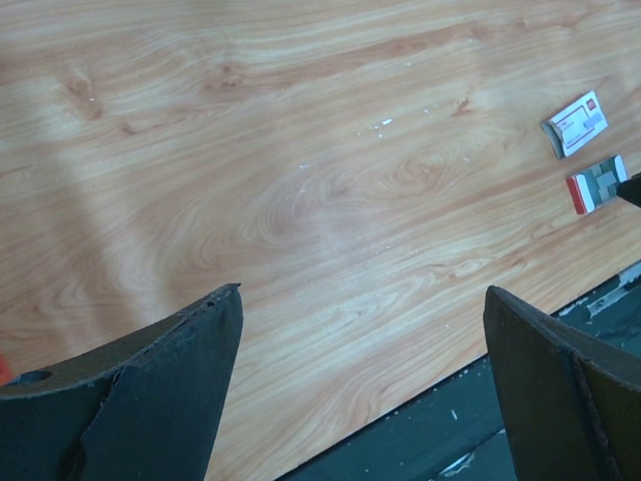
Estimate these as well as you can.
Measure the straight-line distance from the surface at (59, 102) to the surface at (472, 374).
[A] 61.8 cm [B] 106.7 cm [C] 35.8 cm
C
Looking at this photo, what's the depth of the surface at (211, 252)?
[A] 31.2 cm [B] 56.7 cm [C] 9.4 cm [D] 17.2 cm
A
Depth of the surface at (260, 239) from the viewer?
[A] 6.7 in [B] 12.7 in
B
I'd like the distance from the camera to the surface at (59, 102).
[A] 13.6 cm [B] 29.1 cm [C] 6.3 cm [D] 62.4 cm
B
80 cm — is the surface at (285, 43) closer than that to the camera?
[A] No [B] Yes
B
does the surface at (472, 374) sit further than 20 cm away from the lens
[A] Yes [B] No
A
